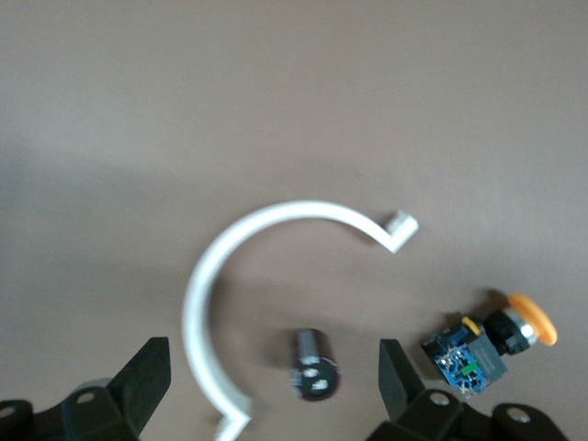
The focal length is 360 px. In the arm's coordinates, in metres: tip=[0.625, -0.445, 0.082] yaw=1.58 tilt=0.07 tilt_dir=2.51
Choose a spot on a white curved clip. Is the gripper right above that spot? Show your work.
White curved clip: at (210, 261)
Going straight down, the gripper lands at: (277, 308)
Offset right in the picture ≈ -0.042 m
Offset up in the picture ≈ 0.038 m
Picture right, in the arm's axes = (cos(yaw), sin(yaw)) = (cos(1.58), sin(1.58)) = (-0.009, 1.000)
Picture up, in the arm's axes = (-sin(yaw), cos(yaw)) = (-1.000, -0.009)
Move = offset right · picture right + offset up · picture up = -0.042 · (-0.009, 1.000) + 0.038 · (-1.000, -0.009) = (-0.038, -0.042) m
New position = tip + move = (0.625, -0.445) + (-0.038, -0.042) = (0.587, -0.487) m
Distance to move = √((-0.038)² + (-0.042)²) = 0.057 m
Lined up (within 0.02 m)? 0.057 ≥ 0.02, so no
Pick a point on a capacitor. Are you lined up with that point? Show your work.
Capacitor: at (313, 365)
Going straight down, the gripper lands at: (277, 308)
Offset right in the picture ≈ 0.021 m
Offset up in the picture ≈ -0.021 m
Picture right, in the arm's axes = (cos(yaw), sin(yaw)) = (cos(1.58), sin(1.58)) = (-0.009, 1.000)
Picture up, in the arm's axes = (-sin(yaw), cos(yaw)) = (-1.000, -0.009)
Move = offset right · picture right + offset up · picture up = 0.021 · (-0.009, 1.000) + (-0.021) · (-1.000, -0.009) = (0.021, 0.021) m
New position = tip + move = (0.625, -0.445) + (0.021, 0.021) = (0.646, -0.424) m
Distance to move = √(0.021² + 0.021²) = 0.030 m
Lined up (within 0.02 m)? 0.030 ≥ 0.02, so no
